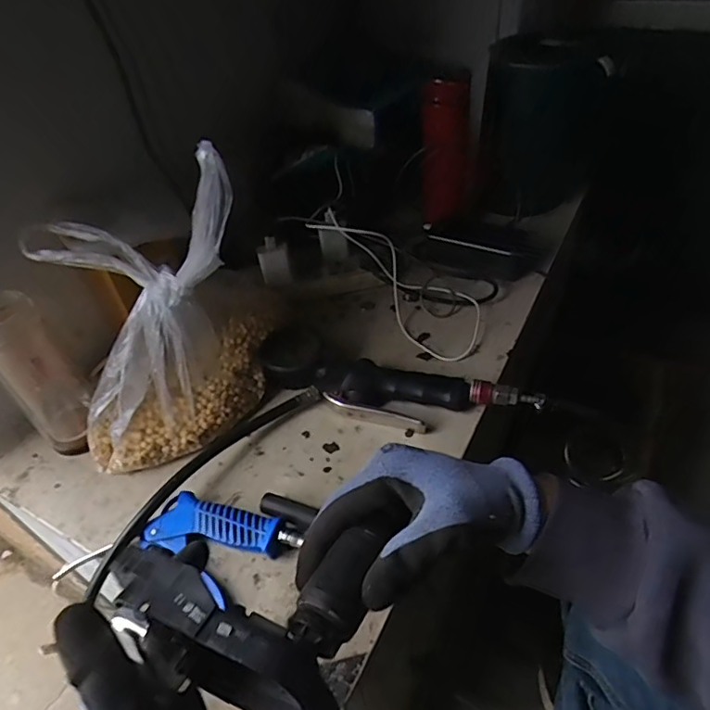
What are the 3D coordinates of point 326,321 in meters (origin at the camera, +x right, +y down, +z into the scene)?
(-0.036, -0.044, 0.674)

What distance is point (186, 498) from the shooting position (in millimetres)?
495

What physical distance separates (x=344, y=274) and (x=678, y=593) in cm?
51.5

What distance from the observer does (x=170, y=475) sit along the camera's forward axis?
0.536 m

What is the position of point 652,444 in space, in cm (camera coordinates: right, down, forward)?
(54.4, 16.4, 95.8)

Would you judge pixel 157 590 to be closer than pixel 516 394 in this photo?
Yes

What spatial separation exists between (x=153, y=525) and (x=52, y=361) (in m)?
0.194

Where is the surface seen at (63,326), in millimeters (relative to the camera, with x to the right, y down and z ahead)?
(-353, -34, 634)

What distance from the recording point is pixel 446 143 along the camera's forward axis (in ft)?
2.178

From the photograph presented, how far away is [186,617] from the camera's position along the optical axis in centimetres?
24.6

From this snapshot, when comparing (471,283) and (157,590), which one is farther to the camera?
(471,283)

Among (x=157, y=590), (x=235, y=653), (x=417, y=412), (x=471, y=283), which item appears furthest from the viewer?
(x=471, y=283)

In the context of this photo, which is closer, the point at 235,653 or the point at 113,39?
the point at 235,653

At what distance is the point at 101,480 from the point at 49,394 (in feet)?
0.334

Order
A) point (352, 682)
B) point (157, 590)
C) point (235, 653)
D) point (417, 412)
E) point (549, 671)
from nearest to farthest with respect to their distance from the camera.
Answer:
point (235, 653) < point (157, 590) < point (352, 682) < point (417, 412) < point (549, 671)

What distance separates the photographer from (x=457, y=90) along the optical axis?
0.619 meters

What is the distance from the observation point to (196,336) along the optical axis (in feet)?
1.766

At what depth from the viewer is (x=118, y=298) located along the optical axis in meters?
0.609

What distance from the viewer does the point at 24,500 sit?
0.529 m

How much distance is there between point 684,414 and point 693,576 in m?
0.766

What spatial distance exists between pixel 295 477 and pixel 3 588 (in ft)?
2.421

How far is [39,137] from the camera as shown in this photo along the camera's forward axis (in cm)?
60.6

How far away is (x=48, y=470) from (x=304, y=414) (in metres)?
0.275
